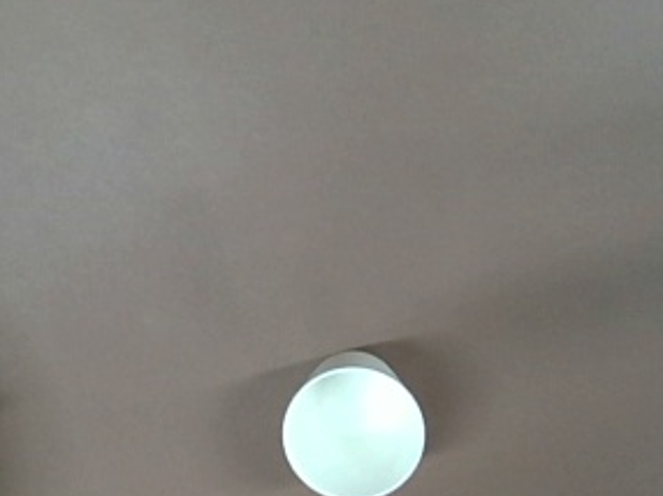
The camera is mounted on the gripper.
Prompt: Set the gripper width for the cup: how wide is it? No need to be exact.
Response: 8 cm

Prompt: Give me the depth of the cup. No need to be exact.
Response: 49 cm

